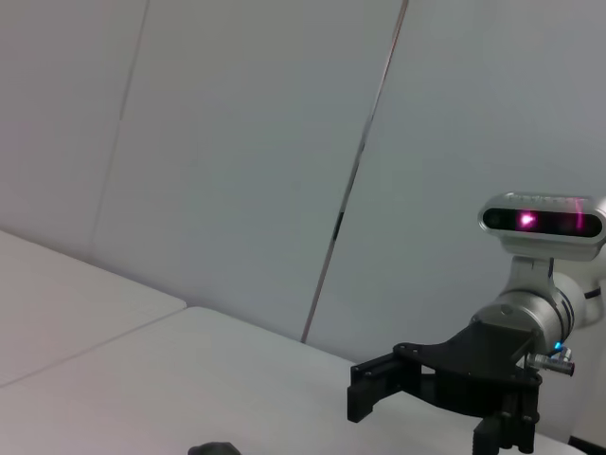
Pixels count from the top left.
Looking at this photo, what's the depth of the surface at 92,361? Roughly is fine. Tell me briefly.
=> Estimated at 58cm.
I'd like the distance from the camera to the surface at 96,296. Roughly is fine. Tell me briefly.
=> The depth is 75cm.
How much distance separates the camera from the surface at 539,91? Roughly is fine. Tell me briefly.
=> The camera is 69cm from the surface at 539,91.
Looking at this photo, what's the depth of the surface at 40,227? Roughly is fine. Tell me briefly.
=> Depth: 88cm.
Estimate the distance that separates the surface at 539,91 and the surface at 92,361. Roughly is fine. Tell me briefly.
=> approx 58cm
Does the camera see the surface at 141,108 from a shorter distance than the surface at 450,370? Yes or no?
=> no
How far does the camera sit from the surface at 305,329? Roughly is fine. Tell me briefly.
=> Its depth is about 79cm.
